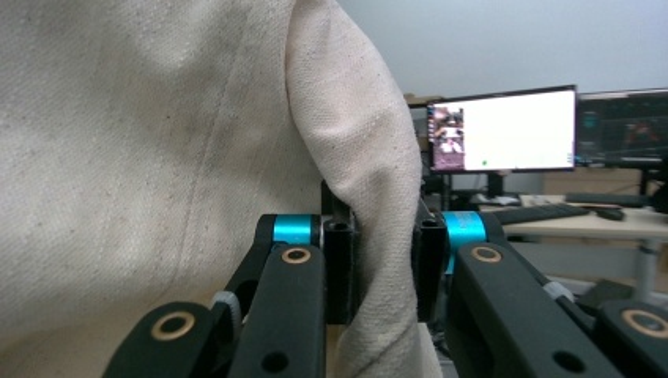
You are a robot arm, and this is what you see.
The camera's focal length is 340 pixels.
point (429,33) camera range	9.7 feet
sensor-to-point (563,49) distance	8.1 feet
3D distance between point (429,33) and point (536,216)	7.1 feet
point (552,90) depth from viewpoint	4.8 feet
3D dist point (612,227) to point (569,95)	1.9 feet
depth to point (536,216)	4.4 feet
